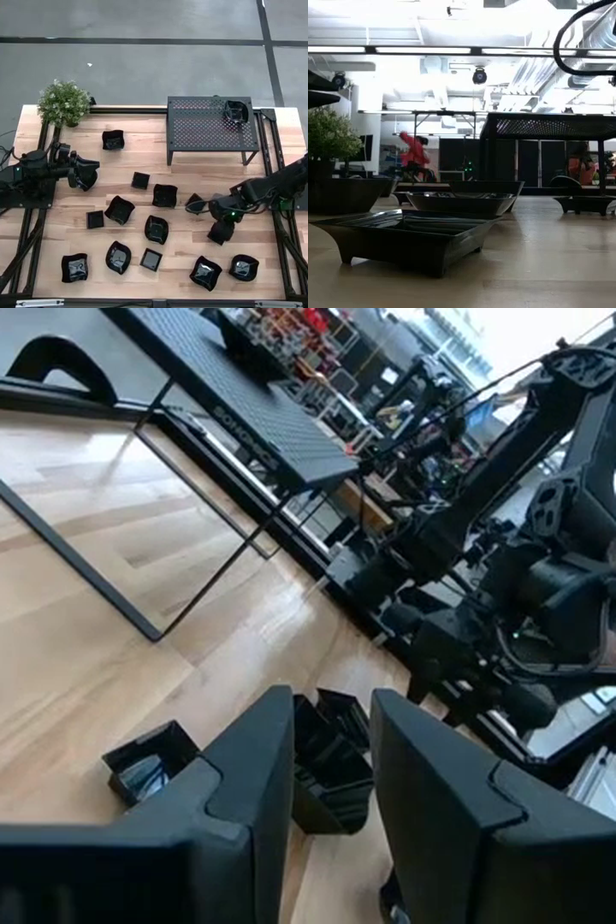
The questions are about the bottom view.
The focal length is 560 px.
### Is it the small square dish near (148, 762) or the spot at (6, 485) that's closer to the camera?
the small square dish near (148, 762)

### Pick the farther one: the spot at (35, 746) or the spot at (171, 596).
the spot at (171, 596)

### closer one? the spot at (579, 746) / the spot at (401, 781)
the spot at (401, 781)

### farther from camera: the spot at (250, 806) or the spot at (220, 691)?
the spot at (220, 691)

